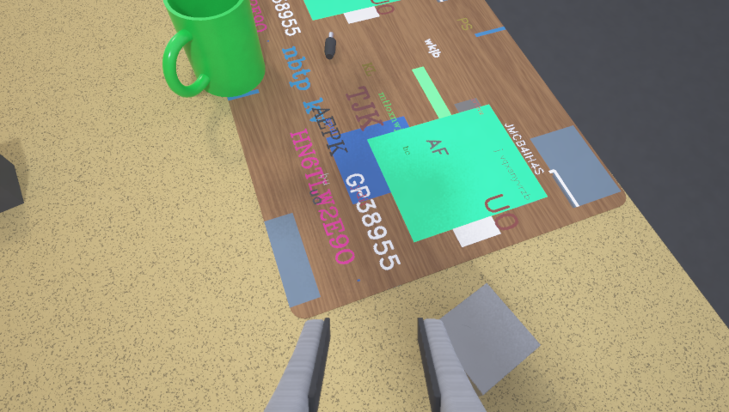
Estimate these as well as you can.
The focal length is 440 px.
The distance from the camera to the plug at pixel column 330, row 46 minus the distance to the mug at pixel column 214, row 47 comes out to 71 millimeters.
Between the block at pixel column 487, row 338 and the spot at pixel column 113, row 169, the more distant from the lens is the spot at pixel column 113, row 169.
Between the spot at pixel column 111, row 99 and the spot at pixel column 160, row 410, the nearer to the camera turns out to be the spot at pixel column 160, row 410.
The spot at pixel column 269, row 264 is at a depth of 341 millimeters.
With the spot at pixel column 565, row 322 set to zero depth, the spot at pixel column 54, row 104 sits at 81 millimeters.
The real-world distance between the mug at pixel column 214, row 47 and the plug at pixel column 330, row 46 is approximately 117 millimeters.
The range from the camera to the spot at pixel column 401, row 286 is 335 millimeters.
